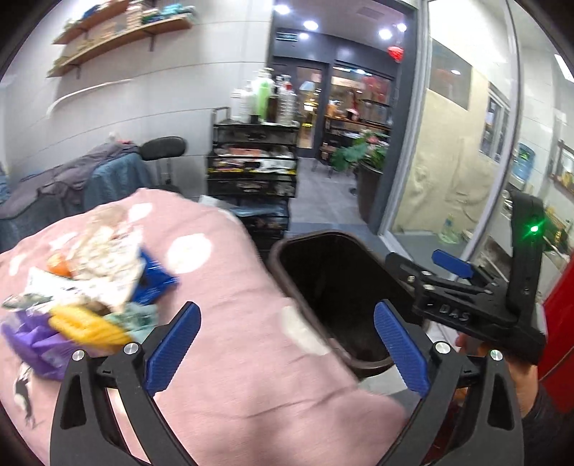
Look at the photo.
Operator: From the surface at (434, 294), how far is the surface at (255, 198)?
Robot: Approx. 0.91 metres
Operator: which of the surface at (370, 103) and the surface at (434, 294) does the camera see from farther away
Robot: The surface at (370, 103)
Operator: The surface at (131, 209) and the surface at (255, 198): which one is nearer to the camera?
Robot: The surface at (131, 209)
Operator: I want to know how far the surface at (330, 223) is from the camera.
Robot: Approx. 2.08 metres
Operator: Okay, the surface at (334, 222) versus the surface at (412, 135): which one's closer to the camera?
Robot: The surface at (412, 135)
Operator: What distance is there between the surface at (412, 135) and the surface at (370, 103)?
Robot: Approx. 3.37 metres
